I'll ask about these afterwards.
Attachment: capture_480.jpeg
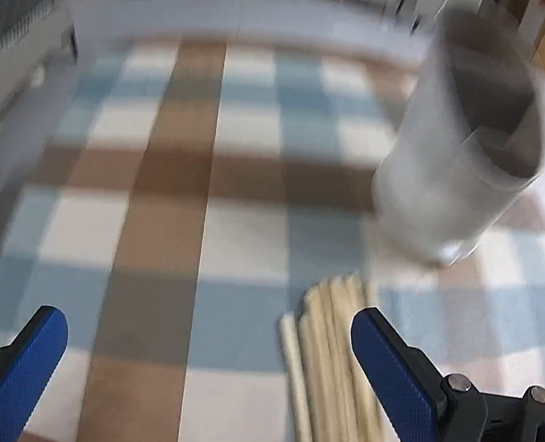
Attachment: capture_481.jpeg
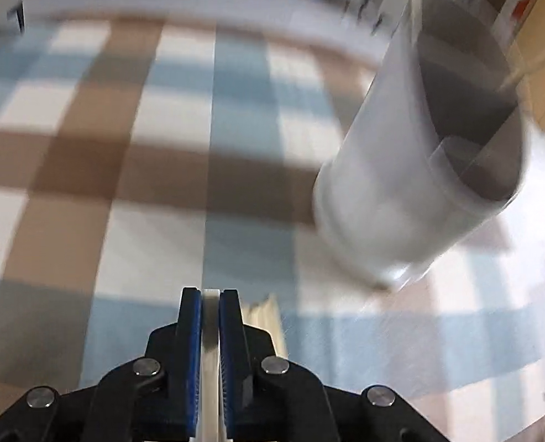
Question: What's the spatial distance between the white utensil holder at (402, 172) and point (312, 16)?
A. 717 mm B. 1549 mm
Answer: B. 1549 mm

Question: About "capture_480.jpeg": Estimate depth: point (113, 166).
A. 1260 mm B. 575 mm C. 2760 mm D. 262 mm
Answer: D. 262 mm

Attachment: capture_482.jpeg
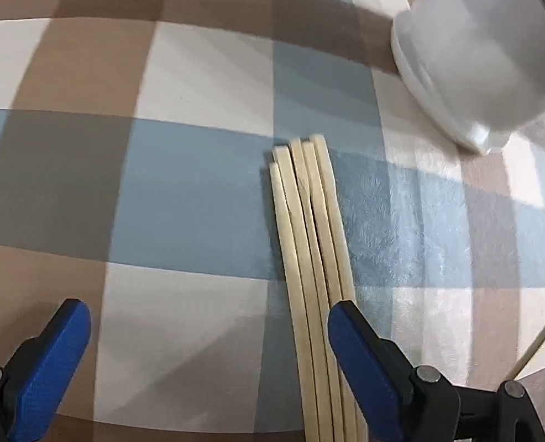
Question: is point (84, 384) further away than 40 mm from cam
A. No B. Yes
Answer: B. Yes

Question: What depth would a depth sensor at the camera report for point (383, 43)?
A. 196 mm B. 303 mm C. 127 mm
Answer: A. 196 mm

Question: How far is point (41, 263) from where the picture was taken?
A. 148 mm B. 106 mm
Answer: B. 106 mm

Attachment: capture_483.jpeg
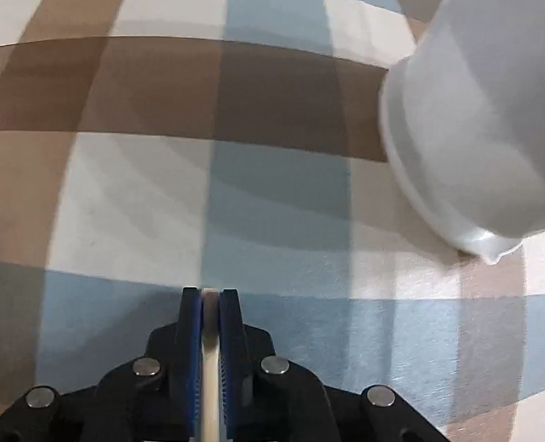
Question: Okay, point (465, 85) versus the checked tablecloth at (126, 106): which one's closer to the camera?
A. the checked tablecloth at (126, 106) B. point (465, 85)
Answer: B. point (465, 85)

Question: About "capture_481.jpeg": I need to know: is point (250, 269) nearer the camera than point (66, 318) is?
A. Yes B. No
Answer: B. No

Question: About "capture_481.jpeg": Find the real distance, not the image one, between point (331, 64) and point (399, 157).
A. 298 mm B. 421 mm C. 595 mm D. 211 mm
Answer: A. 298 mm

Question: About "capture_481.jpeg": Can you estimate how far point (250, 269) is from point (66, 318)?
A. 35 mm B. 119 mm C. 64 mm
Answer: B. 119 mm

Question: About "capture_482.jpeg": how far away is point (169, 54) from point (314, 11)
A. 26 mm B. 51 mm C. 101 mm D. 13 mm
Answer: C. 101 mm

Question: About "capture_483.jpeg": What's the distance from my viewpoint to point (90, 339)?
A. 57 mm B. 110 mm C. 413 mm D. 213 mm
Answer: B. 110 mm

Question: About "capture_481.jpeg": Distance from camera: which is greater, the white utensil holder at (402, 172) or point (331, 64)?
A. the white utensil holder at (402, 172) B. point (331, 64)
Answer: B. point (331, 64)

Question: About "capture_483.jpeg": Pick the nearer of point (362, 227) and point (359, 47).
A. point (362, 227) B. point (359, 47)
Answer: A. point (362, 227)

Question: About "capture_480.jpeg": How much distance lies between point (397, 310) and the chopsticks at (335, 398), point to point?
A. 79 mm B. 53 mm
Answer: A. 79 mm

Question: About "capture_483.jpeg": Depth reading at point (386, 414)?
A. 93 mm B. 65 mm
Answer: B. 65 mm

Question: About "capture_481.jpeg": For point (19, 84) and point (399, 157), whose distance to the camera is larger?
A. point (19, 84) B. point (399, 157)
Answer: A. point (19, 84)

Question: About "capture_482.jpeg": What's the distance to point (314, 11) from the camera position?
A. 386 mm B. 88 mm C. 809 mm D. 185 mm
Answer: D. 185 mm

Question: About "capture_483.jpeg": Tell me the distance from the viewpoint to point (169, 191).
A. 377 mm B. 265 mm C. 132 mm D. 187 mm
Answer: C. 132 mm

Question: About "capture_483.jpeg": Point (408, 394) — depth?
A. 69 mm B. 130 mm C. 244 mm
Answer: B. 130 mm

